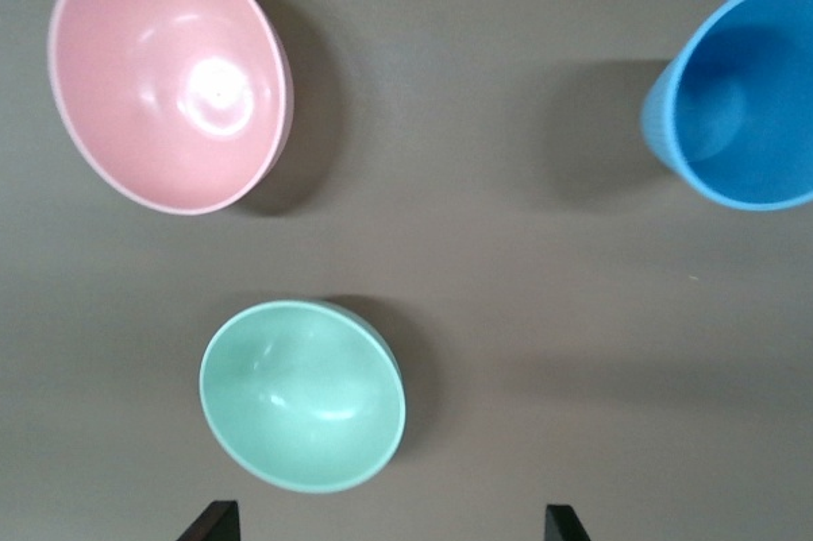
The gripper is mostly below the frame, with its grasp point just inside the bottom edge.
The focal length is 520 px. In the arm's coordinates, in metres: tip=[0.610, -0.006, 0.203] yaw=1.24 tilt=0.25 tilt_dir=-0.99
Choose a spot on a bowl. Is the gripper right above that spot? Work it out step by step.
Bowl: at (172, 88)
Spot straight below the gripper: (458, 320)
Error right in the picture ≈ -0.178 m
Error up in the picture ≈ 0.150 m
Picture right, in the arm's axes = (cos(yaw), sin(yaw)) = (cos(1.24), sin(1.24)) = (0.325, 0.946)
Picture up, in the arm's axes = (-sin(yaw), cos(yaw)) = (-0.946, 0.325)
Move = error right × picture right + error up × picture up = -0.178 × (0.325, 0.946) + 0.150 × (-0.946, 0.325) = (-0.200, -0.120) m
New position = tip + move = (0.610, -0.006) + (-0.200, -0.120) = (0.410, -0.126) m
Length of the move = √((-0.200)² + (-0.120)²) = 0.233 m
Lined up (within 0.02 m)? 0.233 ≥ 0.02, so no
